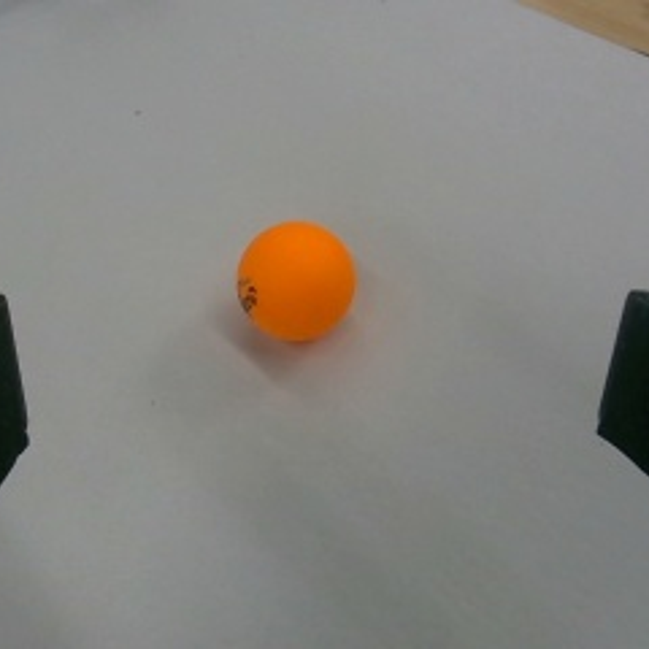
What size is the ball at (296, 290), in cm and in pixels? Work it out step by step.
True span ≈ 3.9 cm
Endpoints: (296, 223), (296, 342)
Span in pixels = 342 - 223 = 119 px
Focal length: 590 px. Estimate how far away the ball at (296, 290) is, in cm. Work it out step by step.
Depth = focal length × true span / span in pixels = 590 × 3.9 / 119 = 19.3 cm
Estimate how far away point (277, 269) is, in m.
0.19
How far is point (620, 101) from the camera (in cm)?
28.8
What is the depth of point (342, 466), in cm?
18.6
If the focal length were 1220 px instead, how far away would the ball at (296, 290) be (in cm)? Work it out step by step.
Depth = focal length × true span / span in pixels = 1220 × 3.9 / 119 = 40.0 cm
